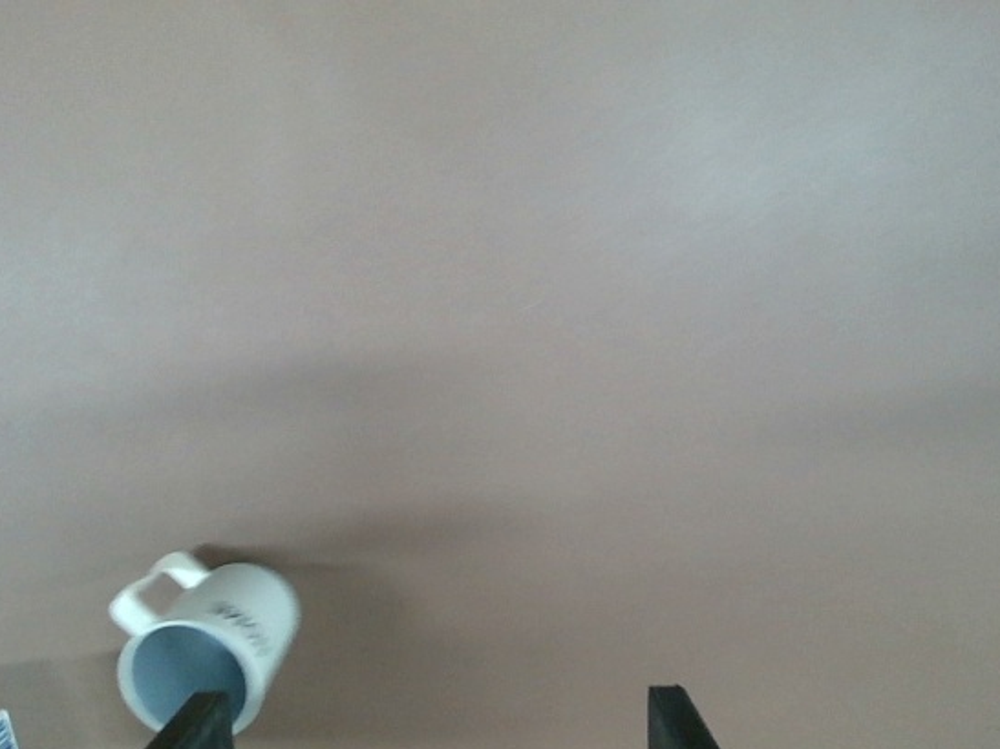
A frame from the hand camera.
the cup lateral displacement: 14.2 cm left
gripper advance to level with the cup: 23.9 cm
